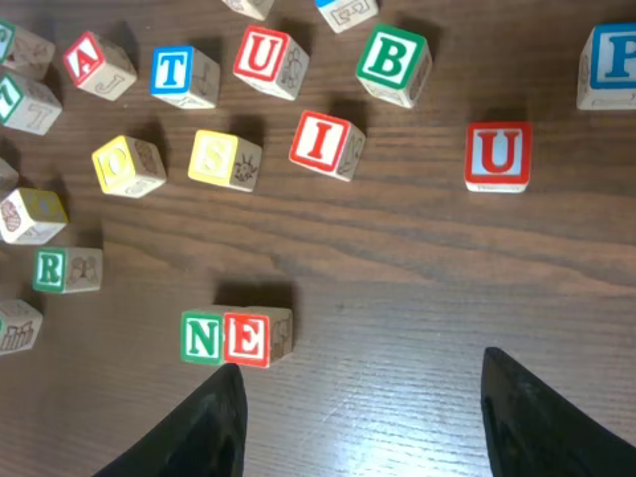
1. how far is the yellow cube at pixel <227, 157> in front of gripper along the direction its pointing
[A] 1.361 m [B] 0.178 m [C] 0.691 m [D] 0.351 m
B
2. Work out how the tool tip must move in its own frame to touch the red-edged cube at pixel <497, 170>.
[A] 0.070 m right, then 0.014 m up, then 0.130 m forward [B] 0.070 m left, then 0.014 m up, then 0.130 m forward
A
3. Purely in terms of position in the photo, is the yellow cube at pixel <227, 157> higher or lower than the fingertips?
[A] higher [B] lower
A
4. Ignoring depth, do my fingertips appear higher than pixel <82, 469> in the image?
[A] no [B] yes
B
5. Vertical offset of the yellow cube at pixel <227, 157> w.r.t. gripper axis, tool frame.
0.008 m up.
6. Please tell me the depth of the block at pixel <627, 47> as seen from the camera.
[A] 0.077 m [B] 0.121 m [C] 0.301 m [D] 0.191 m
D
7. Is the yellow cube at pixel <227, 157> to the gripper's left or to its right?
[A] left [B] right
A
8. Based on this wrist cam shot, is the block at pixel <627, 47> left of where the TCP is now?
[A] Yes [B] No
B
